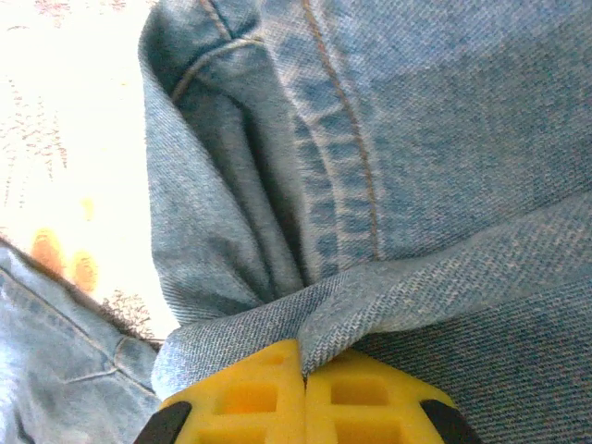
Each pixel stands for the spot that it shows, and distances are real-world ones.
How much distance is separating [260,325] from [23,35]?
0.251 metres

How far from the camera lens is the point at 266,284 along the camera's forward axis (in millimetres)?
121

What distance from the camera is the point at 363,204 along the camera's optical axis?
113 millimetres

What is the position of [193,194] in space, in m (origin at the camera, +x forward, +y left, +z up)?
(0.118, 0.034, 0.009)

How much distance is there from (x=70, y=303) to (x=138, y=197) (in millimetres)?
94

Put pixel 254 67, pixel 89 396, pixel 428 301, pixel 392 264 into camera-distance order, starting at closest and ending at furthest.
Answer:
1. pixel 428 301
2. pixel 392 264
3. pixel 254 67
4. pixel 89 396

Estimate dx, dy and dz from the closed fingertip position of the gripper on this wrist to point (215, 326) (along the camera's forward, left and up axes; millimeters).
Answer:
(10, 25, 5)

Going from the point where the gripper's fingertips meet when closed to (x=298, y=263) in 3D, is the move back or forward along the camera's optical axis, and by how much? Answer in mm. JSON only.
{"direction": "forward", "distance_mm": 36}

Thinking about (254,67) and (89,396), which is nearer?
(254,67)

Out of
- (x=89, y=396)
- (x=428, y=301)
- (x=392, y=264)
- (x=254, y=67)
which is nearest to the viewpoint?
(x=428, y=301)

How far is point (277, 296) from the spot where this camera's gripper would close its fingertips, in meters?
0.032

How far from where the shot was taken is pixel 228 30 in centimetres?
12.1

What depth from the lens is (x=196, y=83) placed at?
0.130 metres

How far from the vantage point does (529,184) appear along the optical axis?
96 millimetres

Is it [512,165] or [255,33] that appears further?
[255,33]

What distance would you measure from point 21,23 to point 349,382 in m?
0.285

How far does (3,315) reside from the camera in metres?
0.275

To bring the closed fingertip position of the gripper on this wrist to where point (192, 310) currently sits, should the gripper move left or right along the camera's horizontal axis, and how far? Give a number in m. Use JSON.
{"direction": "left", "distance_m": 0.034}

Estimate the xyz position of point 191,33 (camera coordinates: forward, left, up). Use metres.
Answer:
(0.122, 0.037, 0.064)

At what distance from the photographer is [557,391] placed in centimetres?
8.8

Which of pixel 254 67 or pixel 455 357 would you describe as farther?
pixel 254 67

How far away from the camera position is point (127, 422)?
220mm

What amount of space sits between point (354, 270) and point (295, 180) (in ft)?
0.130

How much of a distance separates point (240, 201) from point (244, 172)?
12mm

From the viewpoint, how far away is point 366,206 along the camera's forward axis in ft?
0.369

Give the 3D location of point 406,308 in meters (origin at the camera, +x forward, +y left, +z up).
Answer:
(0.080, -0.024, -0.019)

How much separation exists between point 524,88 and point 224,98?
0.096 metres
